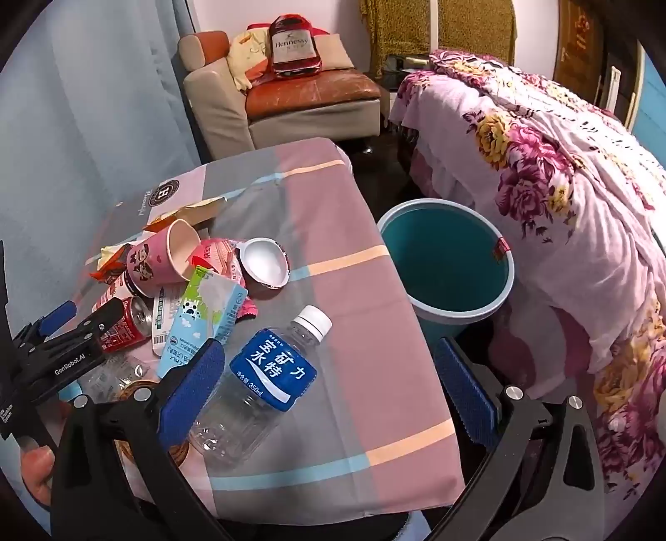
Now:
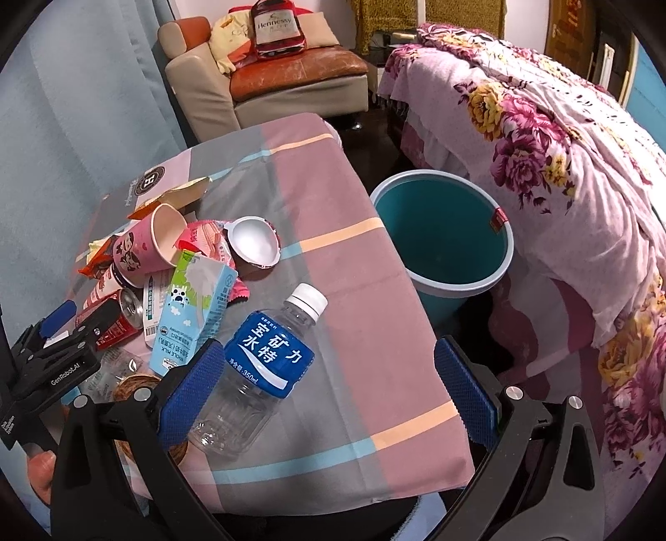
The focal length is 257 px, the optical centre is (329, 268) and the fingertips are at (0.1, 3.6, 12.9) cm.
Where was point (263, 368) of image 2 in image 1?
[268, 382]
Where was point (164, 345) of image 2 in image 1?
[172, 354]
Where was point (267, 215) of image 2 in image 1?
[278, 238]
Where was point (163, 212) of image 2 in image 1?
[178, 228]
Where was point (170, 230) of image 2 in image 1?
[184, 245]
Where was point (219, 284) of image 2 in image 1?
[229, 301]
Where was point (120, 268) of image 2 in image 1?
[133, 277]
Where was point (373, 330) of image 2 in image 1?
[373, 352]
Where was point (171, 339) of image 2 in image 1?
[180, 349]
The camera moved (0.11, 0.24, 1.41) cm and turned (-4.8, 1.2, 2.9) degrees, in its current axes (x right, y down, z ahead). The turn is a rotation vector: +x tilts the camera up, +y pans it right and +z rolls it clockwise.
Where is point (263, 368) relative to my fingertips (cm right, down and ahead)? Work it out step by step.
Match in image 1: (268, 382)
Lens distortion: small
Without the rotation = (268, 382) rotated by (4.8, -1.2, -2.9) degrees = (270, 361)
Parallax in x = 270 - 263 = 7 px, too small to triangulate
Depth ≈ 16.1 cm
Right of the camera ≈ -4.5 cm
Down from the camera ≈ 6.8 cm
Offset = (right, down, depth) - fingertips = (-4.5, 6.8, 16.1) - (0.1, 3.6, 12.9) = (-4.6, 3.2, 3.2) cm
If I closed now, would that point be between the fingertips? no
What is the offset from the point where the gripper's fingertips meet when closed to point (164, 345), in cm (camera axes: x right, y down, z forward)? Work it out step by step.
Match in image 1: (172, 354)
Lens distortion: too large to triangulate
Depth ≈ 19.1 cm
Right of the camera ≈ -15.0 cm
Down from the camera ≈ 7.0 cm
Offset = (right, down, depth) - fingertips = (-15.0, 7.0, 19.1) - (0.1, 3.6, 12.9) = (-15.1, 3.4, 6.2) cm
If I closed now, would that point be between the fingertips? no
